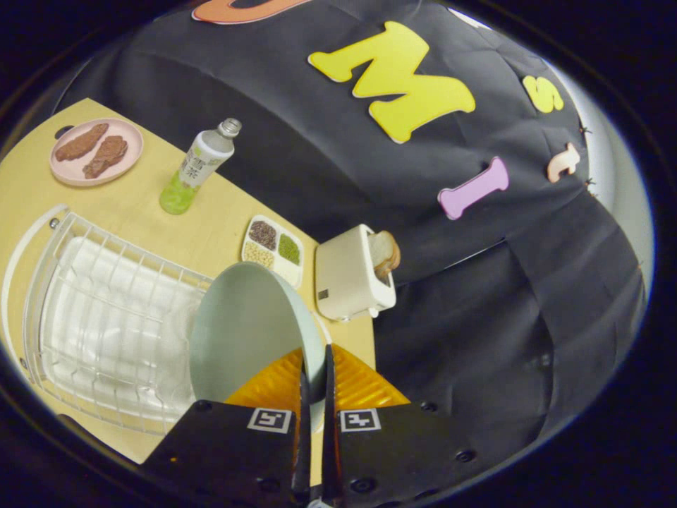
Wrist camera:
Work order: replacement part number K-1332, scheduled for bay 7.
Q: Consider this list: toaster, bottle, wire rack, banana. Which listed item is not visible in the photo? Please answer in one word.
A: Banana
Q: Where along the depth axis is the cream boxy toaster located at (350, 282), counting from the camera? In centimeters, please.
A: ~52.1cm
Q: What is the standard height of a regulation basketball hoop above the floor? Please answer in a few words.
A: Ten feet, or about 3.05 metres.
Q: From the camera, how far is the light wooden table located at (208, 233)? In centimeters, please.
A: ~40.8cm
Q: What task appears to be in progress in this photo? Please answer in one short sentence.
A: The gripper appears to be moving a pale dish at the wire rack.
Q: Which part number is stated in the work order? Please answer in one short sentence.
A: The part number stated in the work order is K-1332.
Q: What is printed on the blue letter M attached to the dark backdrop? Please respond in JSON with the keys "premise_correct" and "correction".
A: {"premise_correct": false, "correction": "The letter M on the dark backdrop is yellow, not blue, and no printing is visible on it."}
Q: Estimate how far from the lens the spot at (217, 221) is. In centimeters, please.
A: ~44.2cm
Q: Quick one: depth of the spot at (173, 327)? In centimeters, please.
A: ~25.9cm
